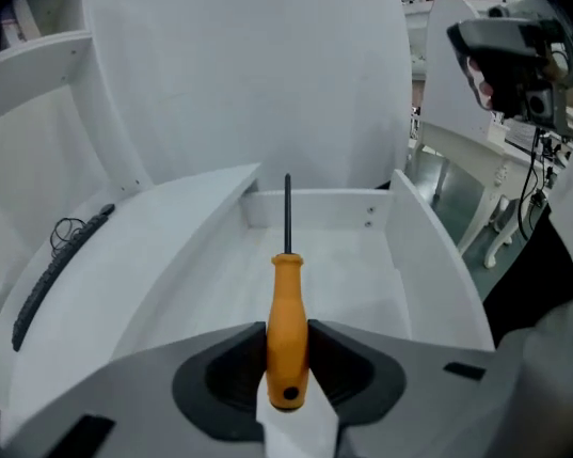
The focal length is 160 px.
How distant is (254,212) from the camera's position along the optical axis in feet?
1.106

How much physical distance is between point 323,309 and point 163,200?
0.353 meters

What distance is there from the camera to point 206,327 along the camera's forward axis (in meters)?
0.196

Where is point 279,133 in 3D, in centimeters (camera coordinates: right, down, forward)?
(-3.5, -44.9, 71.3)

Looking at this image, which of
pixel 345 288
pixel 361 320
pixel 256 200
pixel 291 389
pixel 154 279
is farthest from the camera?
pixel 256 200

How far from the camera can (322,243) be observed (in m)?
0.295

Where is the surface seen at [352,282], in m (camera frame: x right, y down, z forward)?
(0.098, 0.077, 0.219)

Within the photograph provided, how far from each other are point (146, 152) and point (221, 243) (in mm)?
618

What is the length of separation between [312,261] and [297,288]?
178 millimetres

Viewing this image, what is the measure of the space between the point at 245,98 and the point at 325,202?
2.122 feet

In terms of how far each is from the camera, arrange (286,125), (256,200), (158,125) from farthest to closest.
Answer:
(286,125) > (158,125) > (256,200)

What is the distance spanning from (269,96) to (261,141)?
207mm

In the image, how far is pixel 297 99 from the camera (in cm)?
65.7

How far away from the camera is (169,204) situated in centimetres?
25.3

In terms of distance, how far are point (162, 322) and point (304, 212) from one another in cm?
28.2

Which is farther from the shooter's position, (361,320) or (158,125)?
(158,125)

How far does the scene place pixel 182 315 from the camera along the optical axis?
0.557ft

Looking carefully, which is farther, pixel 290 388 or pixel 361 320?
pixel 361 320

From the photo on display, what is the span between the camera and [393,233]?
249mm

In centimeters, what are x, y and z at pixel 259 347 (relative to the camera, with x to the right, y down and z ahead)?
(-1.6, 7.0, 8.1)

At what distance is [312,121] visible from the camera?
73.3cm

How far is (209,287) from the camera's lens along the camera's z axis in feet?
0.751

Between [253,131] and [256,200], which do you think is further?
[253,131]
